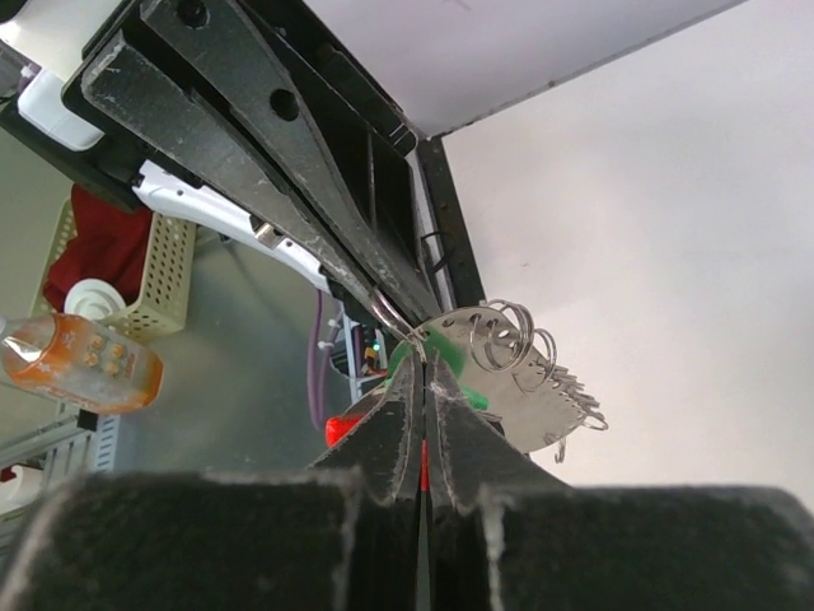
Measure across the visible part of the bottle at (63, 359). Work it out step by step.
Real size ≈ 9.6 cm
Edge pixels: (49, 397), (80, 317)
Size in pixels = √((80 − 49)² + (397 − 317)²) = 86 px
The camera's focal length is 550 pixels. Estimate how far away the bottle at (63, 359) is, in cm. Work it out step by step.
Distance = focal length × real size / size in pixels = 550 × 9.6 / 86 = 61.4 cm
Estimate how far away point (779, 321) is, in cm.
45.7
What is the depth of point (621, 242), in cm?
54.6
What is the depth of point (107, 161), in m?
0.460
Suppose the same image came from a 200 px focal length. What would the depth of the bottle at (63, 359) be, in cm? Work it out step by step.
Distance = focal length × real size / size in pixels = 200 × 9.6 / 86 = 22.3 cm
